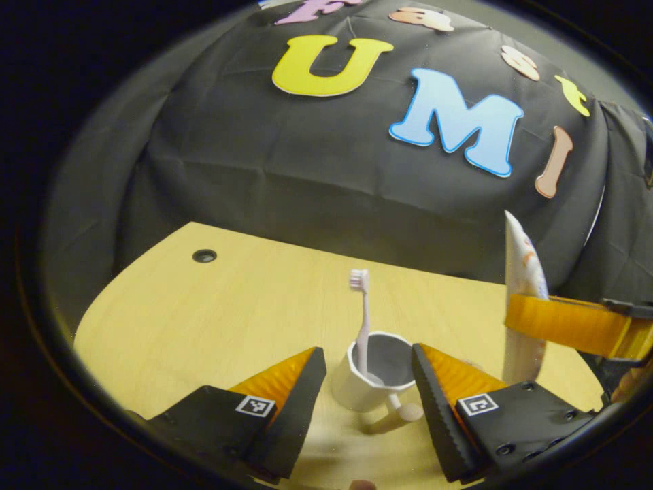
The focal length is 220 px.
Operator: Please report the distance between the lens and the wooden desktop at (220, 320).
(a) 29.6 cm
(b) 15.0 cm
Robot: (a) 29.6 cm
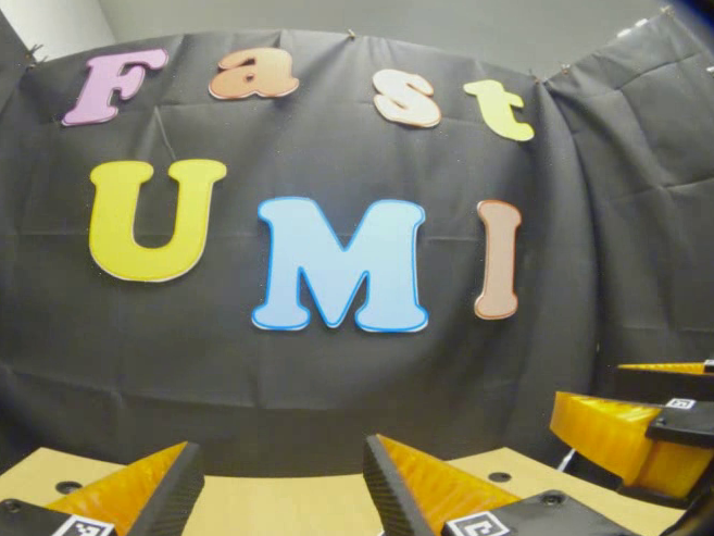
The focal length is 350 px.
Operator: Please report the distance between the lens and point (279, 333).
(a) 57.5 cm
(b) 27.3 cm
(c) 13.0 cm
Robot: (a) 57.5 cm
